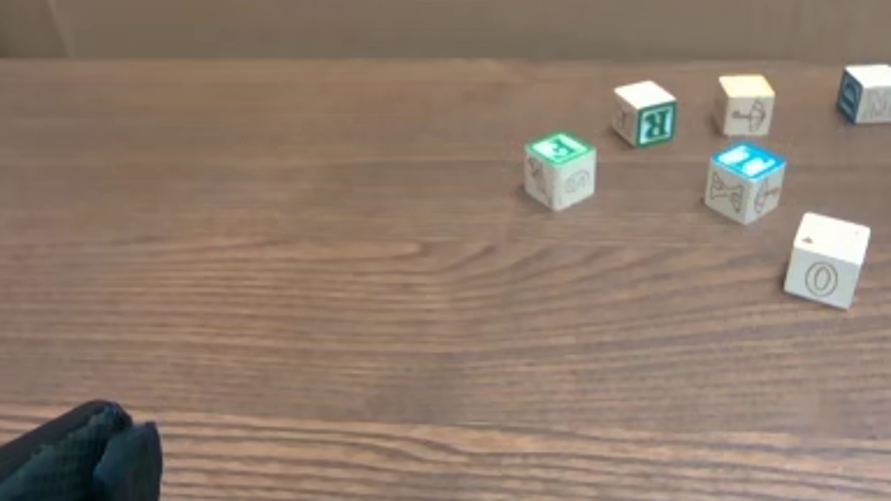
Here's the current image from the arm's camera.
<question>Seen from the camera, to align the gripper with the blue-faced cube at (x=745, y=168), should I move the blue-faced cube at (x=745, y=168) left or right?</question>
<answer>Left</answer>
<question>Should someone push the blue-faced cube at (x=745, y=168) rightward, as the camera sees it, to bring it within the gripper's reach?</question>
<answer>No</answer>
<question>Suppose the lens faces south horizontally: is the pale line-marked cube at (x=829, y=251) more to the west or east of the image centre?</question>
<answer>West</answer>
